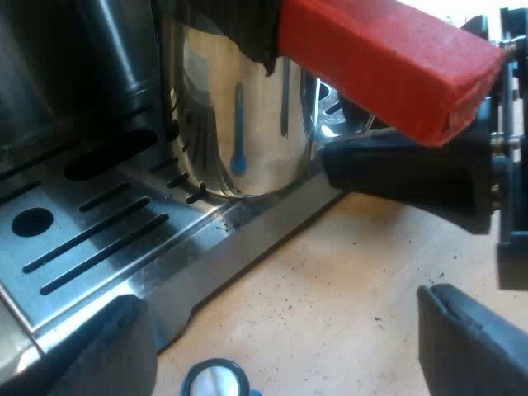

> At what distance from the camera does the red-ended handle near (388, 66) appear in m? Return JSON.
{"answer_m": 0.101}
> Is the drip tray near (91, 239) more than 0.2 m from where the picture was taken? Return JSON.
{"answer": true}
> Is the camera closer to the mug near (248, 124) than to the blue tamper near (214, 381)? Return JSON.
{"answer": false}
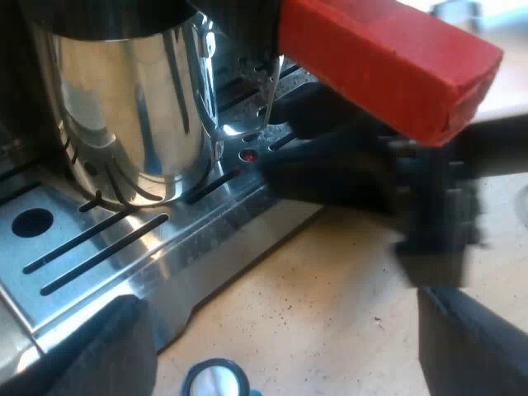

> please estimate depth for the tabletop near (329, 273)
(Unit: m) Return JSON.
{"answer_m": 0.299}
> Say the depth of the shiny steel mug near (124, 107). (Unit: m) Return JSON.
{"answer_m": 0.208}
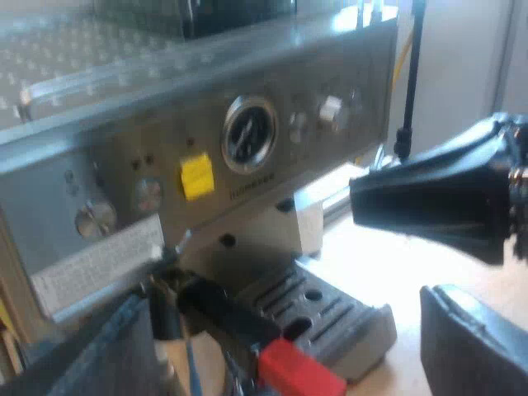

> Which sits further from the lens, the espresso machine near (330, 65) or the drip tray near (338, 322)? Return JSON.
{"answer": "drip tray"}
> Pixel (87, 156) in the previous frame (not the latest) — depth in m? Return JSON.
{"answer_m": 0.232}
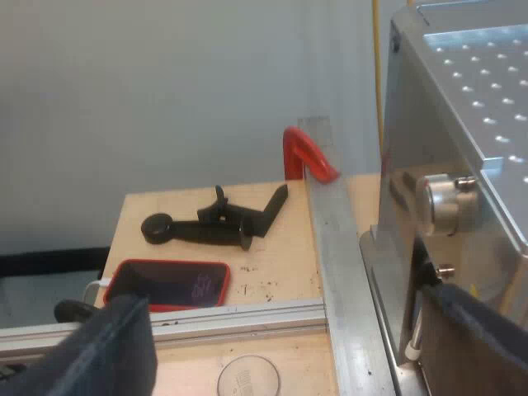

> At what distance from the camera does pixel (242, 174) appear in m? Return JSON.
{"answer_m": 1.178}
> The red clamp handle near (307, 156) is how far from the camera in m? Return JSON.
{"answer_m": 0.701}
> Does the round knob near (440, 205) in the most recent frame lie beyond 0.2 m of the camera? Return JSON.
{"answer": true}
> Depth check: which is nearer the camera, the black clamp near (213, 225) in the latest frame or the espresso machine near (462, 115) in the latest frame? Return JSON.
{"answer": "espresso machine"}
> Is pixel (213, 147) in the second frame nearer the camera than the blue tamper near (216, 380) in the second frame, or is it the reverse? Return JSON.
{"answer": "blue tamper near (216, 380) in the second frame"}
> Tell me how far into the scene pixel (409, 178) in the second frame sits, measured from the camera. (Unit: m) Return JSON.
{"answer_m": 0.187}
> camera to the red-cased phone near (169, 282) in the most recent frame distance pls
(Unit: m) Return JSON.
{"answer_m": 0.617}
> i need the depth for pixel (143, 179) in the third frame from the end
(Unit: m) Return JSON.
{"answer_m": 0.241}
